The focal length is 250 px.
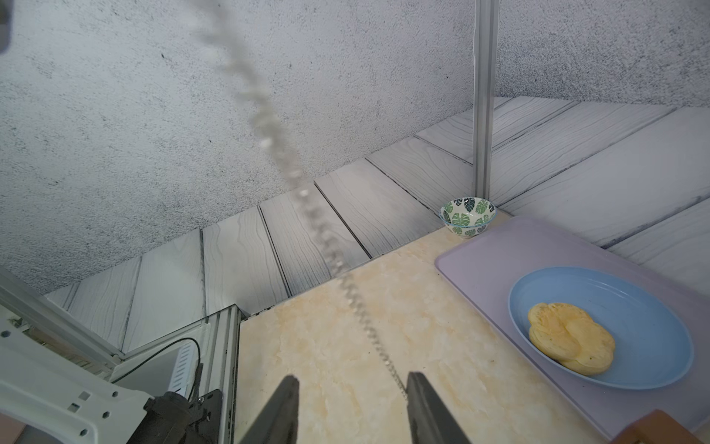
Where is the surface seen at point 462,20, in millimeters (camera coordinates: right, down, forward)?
(229, -412, 509)

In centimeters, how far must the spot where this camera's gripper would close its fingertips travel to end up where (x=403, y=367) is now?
35.3

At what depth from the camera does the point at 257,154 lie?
0.494 metres

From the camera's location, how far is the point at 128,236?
48.9 cm

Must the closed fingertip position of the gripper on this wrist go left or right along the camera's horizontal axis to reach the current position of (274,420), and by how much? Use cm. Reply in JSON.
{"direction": "left", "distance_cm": 2.2}

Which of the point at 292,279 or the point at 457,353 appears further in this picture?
the point at 292,279

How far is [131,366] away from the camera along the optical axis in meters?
0.527

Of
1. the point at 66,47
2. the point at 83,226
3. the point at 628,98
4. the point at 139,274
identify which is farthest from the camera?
the point at 139,274

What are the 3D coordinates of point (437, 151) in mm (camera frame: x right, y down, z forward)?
(213, -194, 610)

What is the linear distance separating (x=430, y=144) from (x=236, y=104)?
42.6 centimetres

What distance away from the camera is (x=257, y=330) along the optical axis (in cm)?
54.8

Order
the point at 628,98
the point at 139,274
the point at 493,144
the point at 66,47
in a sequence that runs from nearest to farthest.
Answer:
the point at 66,47
the point at 628,98
the point at 139,274
the point at 493,144

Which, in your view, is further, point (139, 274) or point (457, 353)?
point (139, 274)

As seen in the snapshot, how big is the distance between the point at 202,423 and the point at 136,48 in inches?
21.55

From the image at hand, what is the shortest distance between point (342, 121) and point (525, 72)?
0.388m

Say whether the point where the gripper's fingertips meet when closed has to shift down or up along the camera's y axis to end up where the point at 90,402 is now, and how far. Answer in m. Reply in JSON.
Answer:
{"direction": "down", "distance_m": 0.106}

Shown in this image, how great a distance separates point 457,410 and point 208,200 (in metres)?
0.552

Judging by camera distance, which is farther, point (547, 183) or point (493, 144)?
point (493, 144)

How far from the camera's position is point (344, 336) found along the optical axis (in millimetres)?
479

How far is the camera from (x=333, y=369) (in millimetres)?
434

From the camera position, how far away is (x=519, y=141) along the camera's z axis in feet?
1.801

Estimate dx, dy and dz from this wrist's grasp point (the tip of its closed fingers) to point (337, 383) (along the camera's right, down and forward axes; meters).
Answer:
(-0.024, 0.177, 0.320)

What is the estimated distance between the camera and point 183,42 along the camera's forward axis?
386 mm

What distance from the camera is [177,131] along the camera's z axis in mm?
434

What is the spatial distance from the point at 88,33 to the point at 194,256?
364mm

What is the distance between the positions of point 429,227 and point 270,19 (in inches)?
21.38

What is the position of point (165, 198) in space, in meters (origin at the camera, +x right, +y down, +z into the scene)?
(-0.358, -0.069, 0.478)
